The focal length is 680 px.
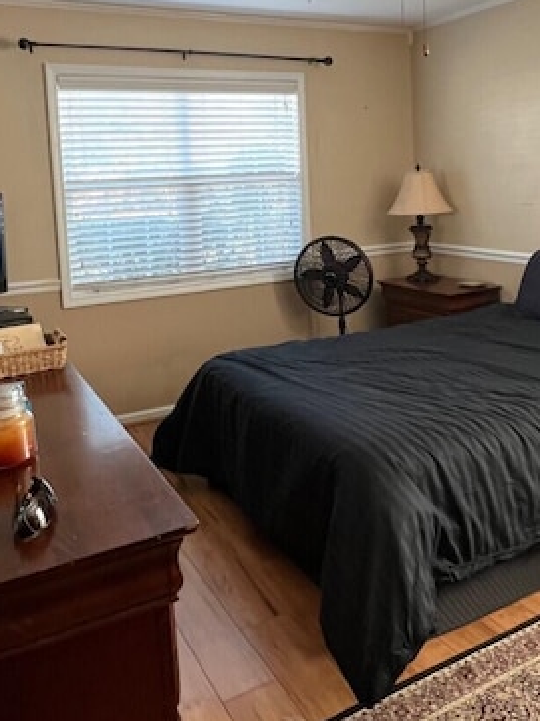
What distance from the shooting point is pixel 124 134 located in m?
3.78

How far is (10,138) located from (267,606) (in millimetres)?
2650

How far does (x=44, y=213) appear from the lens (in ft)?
12.2

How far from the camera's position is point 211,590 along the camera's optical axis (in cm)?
256

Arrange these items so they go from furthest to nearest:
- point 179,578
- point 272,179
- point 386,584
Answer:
point 272,179, point 386,584, point 179,578

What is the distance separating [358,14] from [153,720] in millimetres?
4087

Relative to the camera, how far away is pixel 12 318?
2333 mm

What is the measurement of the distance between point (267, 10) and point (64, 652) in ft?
12.4

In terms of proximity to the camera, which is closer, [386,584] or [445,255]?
[386,584]

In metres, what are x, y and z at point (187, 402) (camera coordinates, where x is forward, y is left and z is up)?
(3.12, 0.36, -0.15)

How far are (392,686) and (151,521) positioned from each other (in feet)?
4.20

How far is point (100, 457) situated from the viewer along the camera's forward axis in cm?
124

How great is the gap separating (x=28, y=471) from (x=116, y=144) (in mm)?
2992

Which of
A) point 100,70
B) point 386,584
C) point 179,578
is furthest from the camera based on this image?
point 100,70

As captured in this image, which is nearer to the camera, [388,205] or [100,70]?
[100,70]

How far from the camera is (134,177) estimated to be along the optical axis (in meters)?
3.88

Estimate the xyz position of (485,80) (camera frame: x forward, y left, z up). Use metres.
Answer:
(4.00, -1.35, 1.77)

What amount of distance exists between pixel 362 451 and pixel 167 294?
2.31 m

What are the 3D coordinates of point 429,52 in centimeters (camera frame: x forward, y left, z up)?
(435, -110, 213)

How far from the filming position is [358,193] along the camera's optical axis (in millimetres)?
4572

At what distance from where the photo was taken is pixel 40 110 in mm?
3547

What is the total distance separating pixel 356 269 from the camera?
4242mm
